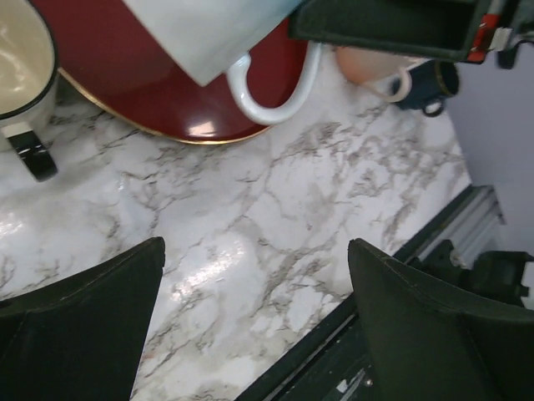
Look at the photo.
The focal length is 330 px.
Dragging the red plate seen at column 113, row 62 to the right in the image: toward the centre or away from the centre?
toward the centre

After a vertical flip of this frame, where would the red plate seen at column 113, row 62 appear: right or left?
left

To separate the mug seen at column 362, row 66 from the gripper, is it good advice to move the mug seen at column 362, row 66 toward the camera image's right?
yes

